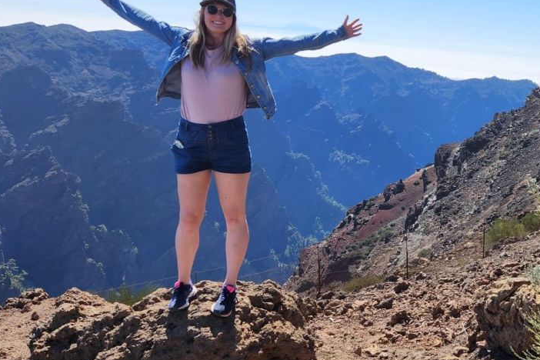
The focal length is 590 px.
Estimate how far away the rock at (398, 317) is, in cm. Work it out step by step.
Edges: (387, 322), (410, 318)
Real span ≈ 25.1 cm
Apparent span = sqrt((410 - 387)^2 + (322 - 318)^2) = 23 px
Depth = focal length * real span / apparent span = 590 * 25.1 / 23 = 643.9 cm
